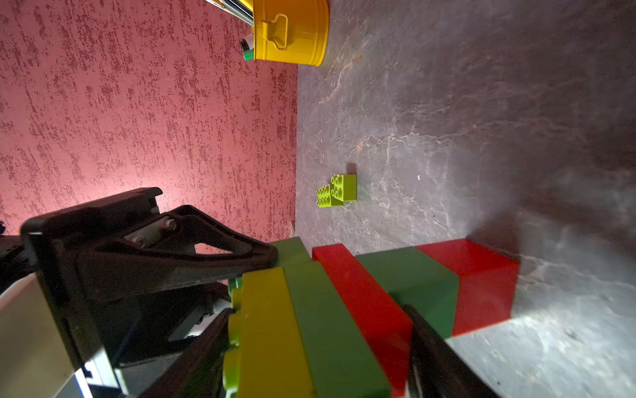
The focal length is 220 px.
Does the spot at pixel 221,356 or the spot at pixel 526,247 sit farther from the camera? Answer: I'd go with the spot at pixel 526,247.
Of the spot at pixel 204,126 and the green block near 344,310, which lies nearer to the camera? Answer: Should be the green block near 344,310.
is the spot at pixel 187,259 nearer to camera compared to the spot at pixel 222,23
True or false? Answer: true
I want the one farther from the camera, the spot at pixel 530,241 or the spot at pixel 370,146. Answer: That would be the spot at pixel 370,146.
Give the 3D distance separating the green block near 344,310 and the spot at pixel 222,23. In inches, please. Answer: That's roughly 28.0 inches.
